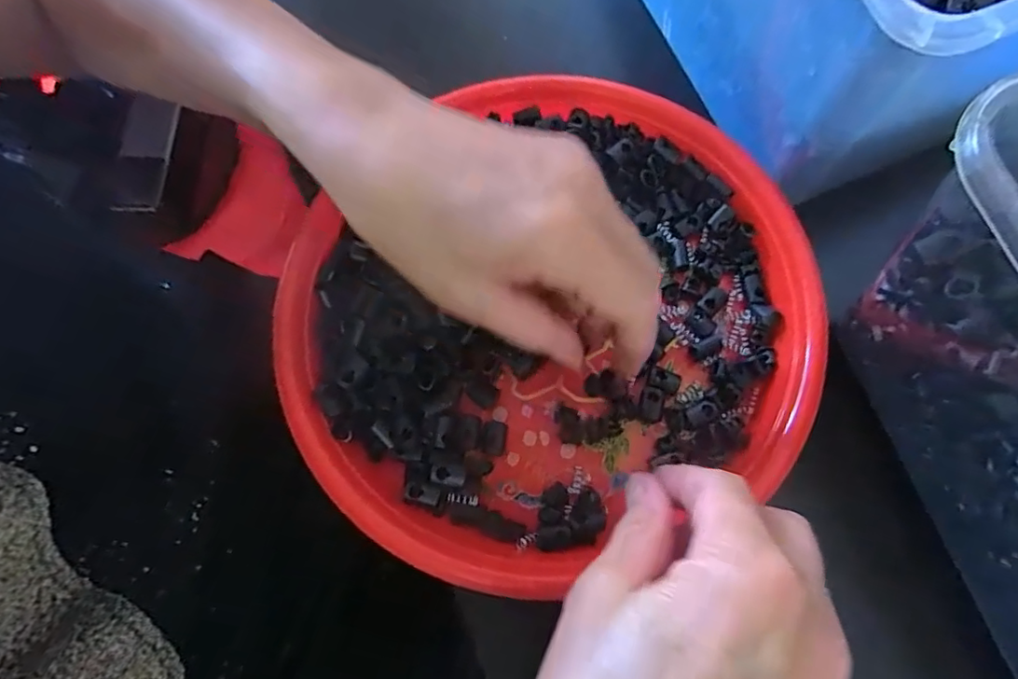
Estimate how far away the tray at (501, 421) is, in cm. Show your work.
Edges: (273, 338), (827, 338)
Physical size: about 26.1 cm
Apparent size = 827 - 273 = 554 px
Focal length: about 570 px
Depth = focal length * physical size / apparent size = 570 * 26.1 / 554 = 26.9 cm
